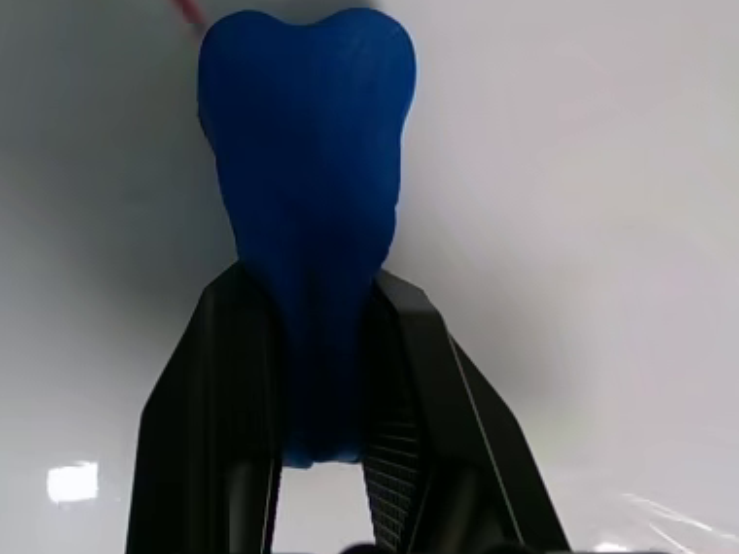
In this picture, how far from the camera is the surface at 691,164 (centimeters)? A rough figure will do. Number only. 15
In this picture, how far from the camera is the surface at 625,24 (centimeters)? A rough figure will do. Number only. 14
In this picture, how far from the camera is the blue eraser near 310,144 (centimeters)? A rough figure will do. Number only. 12
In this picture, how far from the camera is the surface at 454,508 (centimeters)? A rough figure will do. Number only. 9
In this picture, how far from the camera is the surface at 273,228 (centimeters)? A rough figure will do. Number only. 12
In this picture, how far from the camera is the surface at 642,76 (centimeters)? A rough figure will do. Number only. 15
